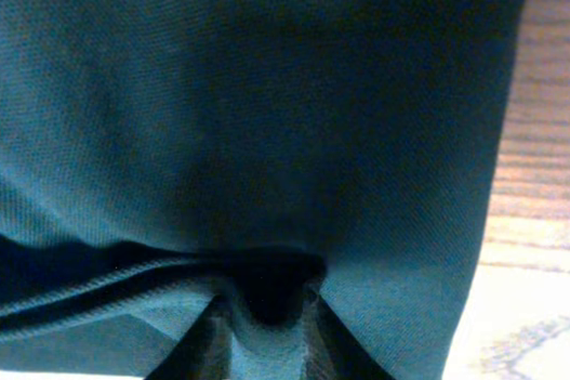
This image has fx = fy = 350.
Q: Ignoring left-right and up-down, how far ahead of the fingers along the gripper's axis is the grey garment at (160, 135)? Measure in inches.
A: 1.1
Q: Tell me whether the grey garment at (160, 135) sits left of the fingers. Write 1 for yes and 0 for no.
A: 1
